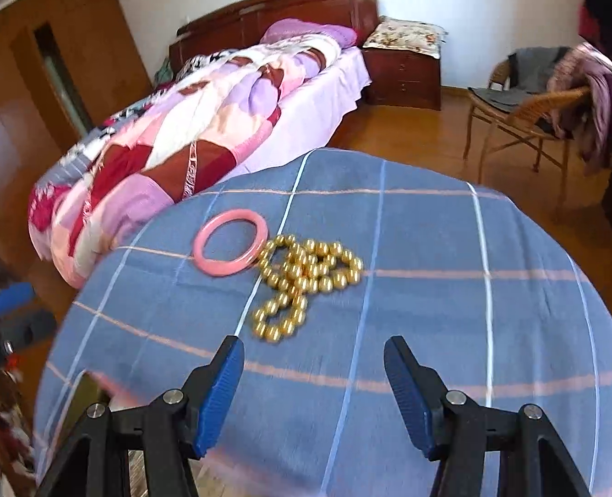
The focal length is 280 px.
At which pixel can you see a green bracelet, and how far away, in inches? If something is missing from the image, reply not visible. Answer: not visible
What is the distance between the camera and the blue checked cloth seen at [470, 319] (inches)? If something is missing from the image, reply not visible. Answer: 6.6
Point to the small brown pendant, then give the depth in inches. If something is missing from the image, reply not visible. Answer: not visible
